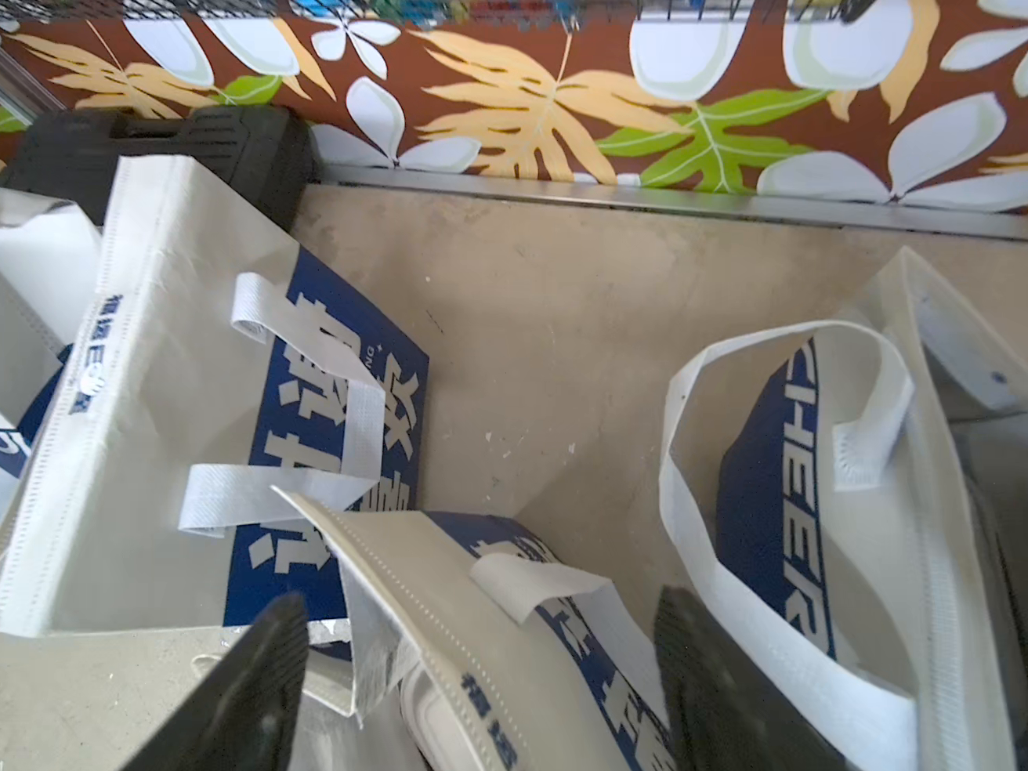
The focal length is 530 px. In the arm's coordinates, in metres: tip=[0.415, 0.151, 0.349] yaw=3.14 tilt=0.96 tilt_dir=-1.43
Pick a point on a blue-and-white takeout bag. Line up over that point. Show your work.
Blue-and-white takeout bag: at (242, 379)
Going straight down, the gripper lands at: (569, 624)
Offset right in the picture ≈ -0.146 m
Offset up in the picture ≈ 0.102 m
Picture right, in the arm's axes = (cos(yaw), sin(yaw)) = (cos(3.14), sin(3.14)) = (-1.000, 0.002)
Picture up, in the arm's axes = (-sin(yaw), cos(yaw)) = (-0.002, -1.000)
Move = offset right × picture right + offset up × picture up = -0.146 × (-1.000, 0.002) + 0.102 × (-0.002, -1.000) = (0.146, -0.102) m
Target = tip + move = (0.415, 0.151) + (0.146, -0.102) = (0.561, 0.049) m
Length of the move = √(0.146² + (-0.102)²) = 0.178 m
Lined up before the move (within 0.02 m)? 0.178 ≥ 0.02, so no
